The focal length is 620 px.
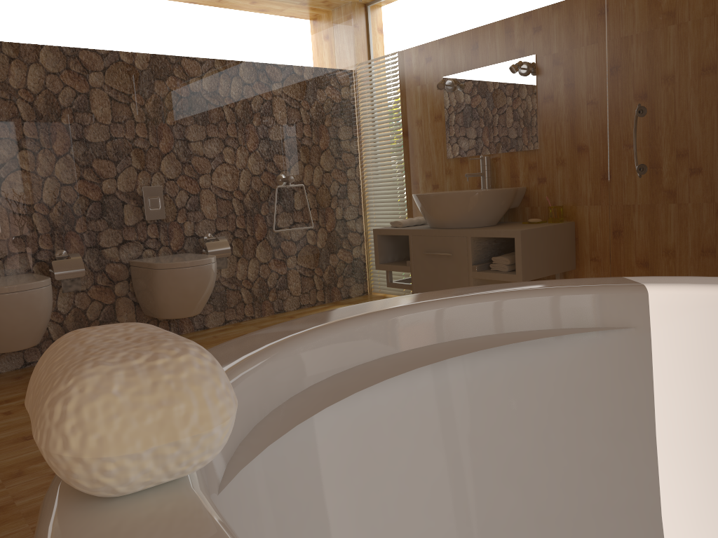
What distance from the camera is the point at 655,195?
2.44m

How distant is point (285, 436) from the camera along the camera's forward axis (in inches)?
23.8

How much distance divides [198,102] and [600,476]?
3572 millimetres

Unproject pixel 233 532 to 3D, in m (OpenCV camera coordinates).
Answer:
(-0.06, 0.13, 0.30)

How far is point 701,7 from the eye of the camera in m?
2.35

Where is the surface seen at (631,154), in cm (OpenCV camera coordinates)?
(106, -45, 242)

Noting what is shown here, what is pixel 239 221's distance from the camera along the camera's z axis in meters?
4.10

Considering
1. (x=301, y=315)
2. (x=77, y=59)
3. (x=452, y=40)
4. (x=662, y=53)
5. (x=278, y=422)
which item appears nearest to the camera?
(x=278, y=422)

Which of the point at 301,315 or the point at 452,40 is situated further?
the point at 301,315

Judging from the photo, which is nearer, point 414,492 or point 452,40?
point 414,492

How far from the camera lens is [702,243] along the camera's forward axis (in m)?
2.47

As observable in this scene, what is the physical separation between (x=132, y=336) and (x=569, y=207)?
337 cm

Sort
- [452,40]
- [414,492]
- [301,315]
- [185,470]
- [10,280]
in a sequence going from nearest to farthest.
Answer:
[185,470]
[414,492]
[10,280]
[452,40]
[301,315]

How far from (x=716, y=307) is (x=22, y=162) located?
3.39m

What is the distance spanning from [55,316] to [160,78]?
1510 mm

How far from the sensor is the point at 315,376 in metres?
0.66

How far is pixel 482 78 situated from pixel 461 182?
2.13 feet

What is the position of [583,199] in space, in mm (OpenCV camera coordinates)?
(1221, -379, 3379)

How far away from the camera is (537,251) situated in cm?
323

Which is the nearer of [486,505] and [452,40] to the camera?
[486,505]

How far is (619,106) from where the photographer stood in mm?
2400

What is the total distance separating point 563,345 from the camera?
83 cm

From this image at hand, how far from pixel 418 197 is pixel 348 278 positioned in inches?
49.5
